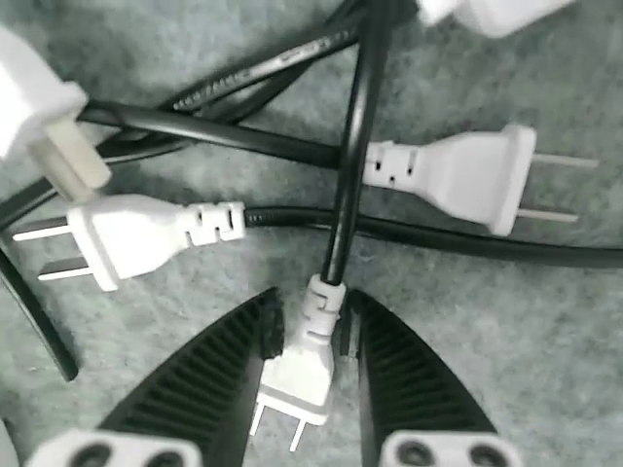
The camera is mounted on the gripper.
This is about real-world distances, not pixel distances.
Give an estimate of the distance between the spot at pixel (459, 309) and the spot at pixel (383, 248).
Roughly 1.1 in

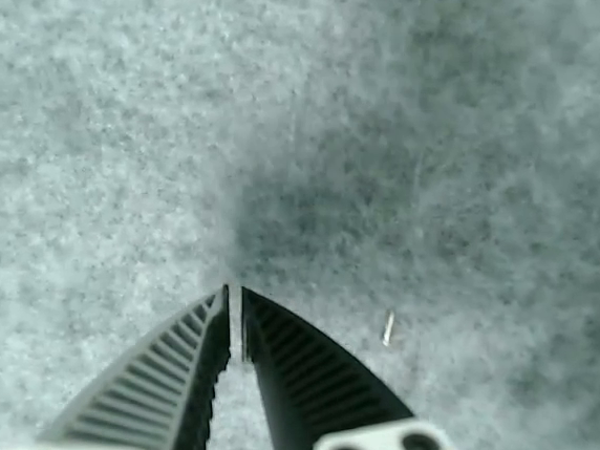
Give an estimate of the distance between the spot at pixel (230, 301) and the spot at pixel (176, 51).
Roughly 2.4 in

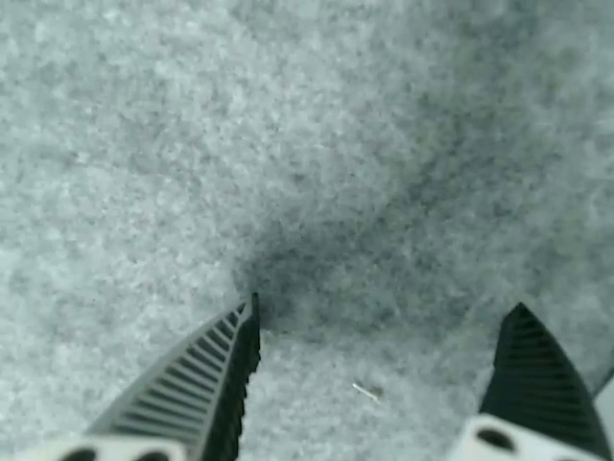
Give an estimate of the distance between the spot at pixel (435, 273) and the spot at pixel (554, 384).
Roughly 1.4 in

